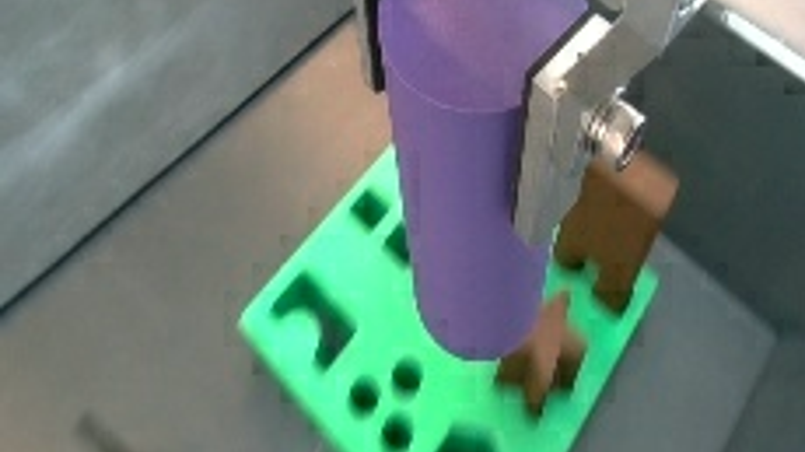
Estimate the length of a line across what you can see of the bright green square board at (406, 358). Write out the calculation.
Physical size ≈ 23.9 cm
Edges: (269, 283), (569, 448)
Apparent size = √((569 − 269)² + (448 − 283)²) = 342 px
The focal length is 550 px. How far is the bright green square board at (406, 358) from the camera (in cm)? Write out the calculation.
Distance from the camera = focal length × physical size ÷ apparent size = 550 × 23.9 ÷ 342 = 38.4 cm
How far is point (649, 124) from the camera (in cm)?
47.1
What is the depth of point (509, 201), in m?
0.143
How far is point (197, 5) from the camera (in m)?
0.541
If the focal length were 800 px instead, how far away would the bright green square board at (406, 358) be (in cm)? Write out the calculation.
Distance from the camera = focal length × physical size ÷ apparent size = 800 × 23.9 ÷ 342 = 55.9 cm
